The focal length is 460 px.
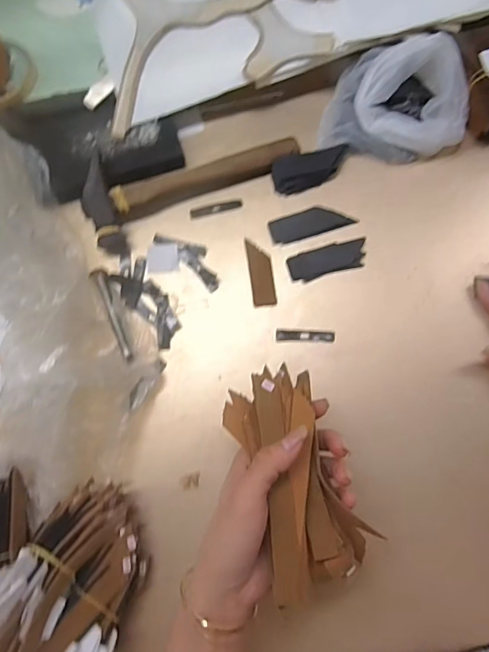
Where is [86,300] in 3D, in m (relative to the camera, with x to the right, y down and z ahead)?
(-0.137, -0.024, 0.408)

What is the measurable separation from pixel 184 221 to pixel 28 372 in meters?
0.194

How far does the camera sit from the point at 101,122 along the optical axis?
1.500 ft

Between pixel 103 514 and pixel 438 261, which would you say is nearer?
pixel 103 514

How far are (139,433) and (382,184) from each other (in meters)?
0.331

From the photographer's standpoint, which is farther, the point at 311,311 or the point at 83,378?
the point at 311,311

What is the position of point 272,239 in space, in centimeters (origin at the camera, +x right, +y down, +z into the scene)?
(2.8, -8.6, 44.0)

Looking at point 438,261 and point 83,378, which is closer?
point 83,378

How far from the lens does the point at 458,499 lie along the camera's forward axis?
1.275ft

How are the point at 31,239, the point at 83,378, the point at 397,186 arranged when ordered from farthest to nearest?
the point at 397,186 > the point at 31,239 > the point at 83,378

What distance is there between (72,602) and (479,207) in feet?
1.583

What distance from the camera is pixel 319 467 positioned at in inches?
12.39

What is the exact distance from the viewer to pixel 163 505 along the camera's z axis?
0.401 meters

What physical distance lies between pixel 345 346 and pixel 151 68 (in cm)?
33.7

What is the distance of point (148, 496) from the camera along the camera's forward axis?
15.83 inches

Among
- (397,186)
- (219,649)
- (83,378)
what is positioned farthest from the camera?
(397,186)

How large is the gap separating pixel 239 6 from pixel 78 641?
569 millimetres

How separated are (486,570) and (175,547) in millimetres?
250

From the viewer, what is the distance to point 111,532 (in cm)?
37.1

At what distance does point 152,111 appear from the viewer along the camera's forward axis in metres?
0.450

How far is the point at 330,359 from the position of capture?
0.417m

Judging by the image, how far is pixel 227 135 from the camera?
470mm

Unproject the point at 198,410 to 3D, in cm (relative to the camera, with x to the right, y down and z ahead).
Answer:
(-4.0, 7.2, 41.2)
